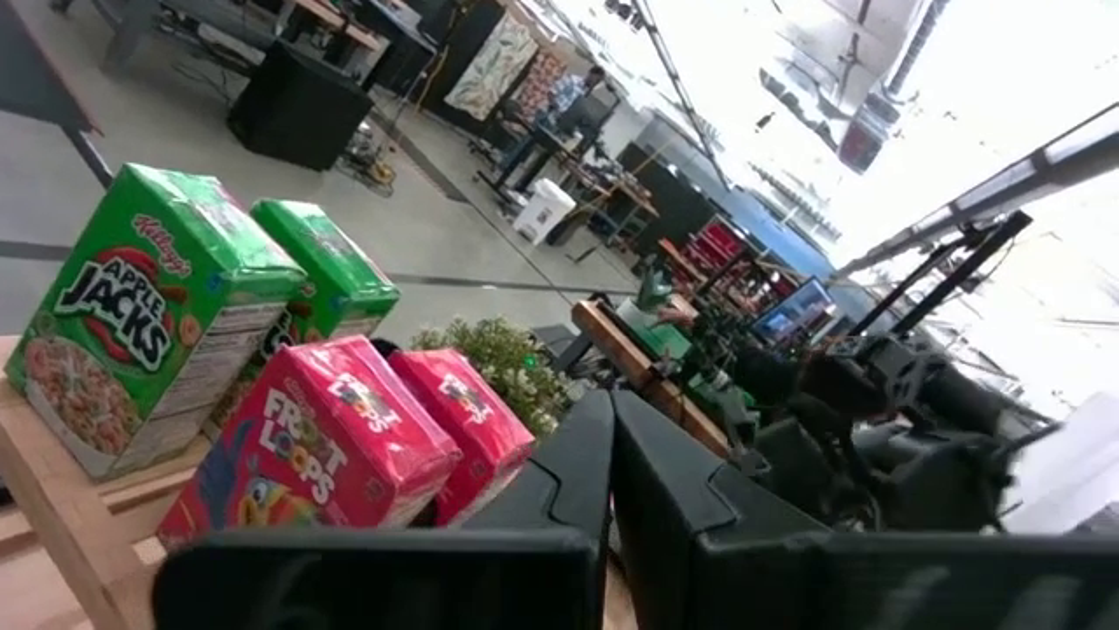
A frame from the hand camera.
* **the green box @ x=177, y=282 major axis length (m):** 0.131
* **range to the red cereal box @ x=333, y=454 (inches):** 8.1
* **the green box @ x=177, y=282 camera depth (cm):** 22.8
